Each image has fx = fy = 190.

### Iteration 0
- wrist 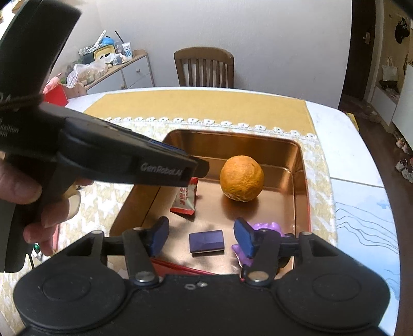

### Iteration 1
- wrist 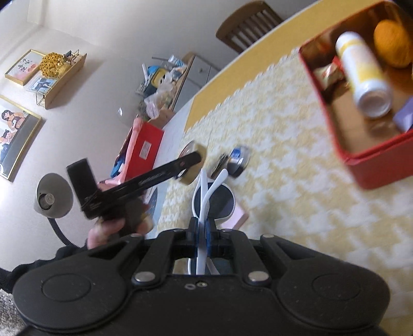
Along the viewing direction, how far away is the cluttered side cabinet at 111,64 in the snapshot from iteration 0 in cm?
93.1
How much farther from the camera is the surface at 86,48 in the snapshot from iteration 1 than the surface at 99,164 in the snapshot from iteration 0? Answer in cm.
92.5
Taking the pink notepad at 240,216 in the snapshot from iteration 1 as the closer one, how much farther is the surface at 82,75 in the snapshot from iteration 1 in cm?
70.6
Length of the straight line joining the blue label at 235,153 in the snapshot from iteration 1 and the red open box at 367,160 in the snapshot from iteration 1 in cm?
22.0
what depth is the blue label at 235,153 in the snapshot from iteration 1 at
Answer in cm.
30.5
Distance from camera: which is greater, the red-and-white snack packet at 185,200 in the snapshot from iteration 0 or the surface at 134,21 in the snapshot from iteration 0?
surface at 134,21 in the snapshot from iteration 0
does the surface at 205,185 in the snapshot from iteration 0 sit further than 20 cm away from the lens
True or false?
True
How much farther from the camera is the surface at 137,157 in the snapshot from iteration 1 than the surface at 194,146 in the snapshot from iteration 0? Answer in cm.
47.6
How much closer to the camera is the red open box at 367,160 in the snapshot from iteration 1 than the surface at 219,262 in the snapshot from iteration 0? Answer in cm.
10.1
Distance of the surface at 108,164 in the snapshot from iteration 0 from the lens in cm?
8.1
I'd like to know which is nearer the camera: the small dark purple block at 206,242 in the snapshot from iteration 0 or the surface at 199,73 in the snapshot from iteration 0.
small dark purple block at 206,242 in the snapshot from iteration 0
